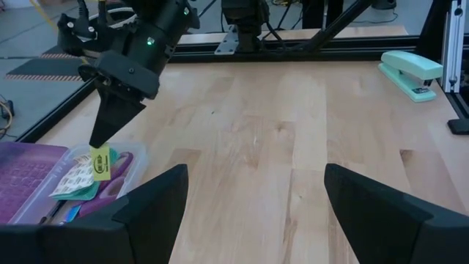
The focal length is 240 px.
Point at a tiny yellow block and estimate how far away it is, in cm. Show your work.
Location: (100, 161)
Edge pixels: (99, 147), (104, 179)
Apparent size = √((104 - 99)² + (179 - 147)²) = 32 px
Real size ≈ 4.2 cm
Distance from the camera = focal length × real size / apparent size = 240 × 4.2 / 32 = 31.5 cm
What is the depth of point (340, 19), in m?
0.471
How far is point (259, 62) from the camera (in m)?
0.564
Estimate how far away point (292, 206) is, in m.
0.290
